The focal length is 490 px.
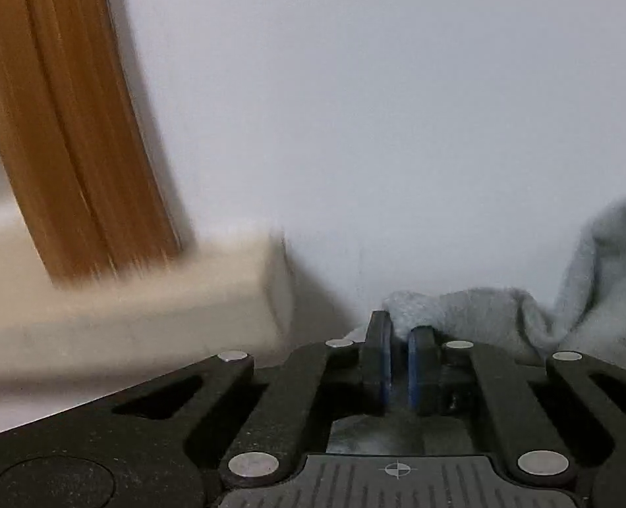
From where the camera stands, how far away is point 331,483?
5.7 centimetres

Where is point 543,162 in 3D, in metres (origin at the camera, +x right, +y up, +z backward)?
(0.094, 0.037, -0.183)

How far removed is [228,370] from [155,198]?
11.6 centimetres

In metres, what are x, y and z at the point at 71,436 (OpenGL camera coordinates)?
(-0.038, -0.028, -0.065)

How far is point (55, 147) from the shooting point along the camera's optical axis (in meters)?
0.170

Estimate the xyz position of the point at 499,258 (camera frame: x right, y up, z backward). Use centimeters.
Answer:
(8.2, -0.3, -20.5)

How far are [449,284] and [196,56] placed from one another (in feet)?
0.462

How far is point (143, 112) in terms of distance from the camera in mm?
176

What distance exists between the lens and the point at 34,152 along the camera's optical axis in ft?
0.558

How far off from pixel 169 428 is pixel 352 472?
2.9 cm

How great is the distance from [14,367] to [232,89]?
0.148 meters

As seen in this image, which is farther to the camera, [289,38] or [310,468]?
[289,38]

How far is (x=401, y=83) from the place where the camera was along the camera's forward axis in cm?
17.0

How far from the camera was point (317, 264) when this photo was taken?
205mm

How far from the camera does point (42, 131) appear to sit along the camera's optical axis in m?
0.167

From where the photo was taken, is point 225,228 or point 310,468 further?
point 225,228

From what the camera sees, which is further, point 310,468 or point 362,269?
point 362,269

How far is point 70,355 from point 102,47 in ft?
0.388

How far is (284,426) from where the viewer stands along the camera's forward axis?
7.1 centimetres

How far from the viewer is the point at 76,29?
15.3 cm

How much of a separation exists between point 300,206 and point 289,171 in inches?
0.61
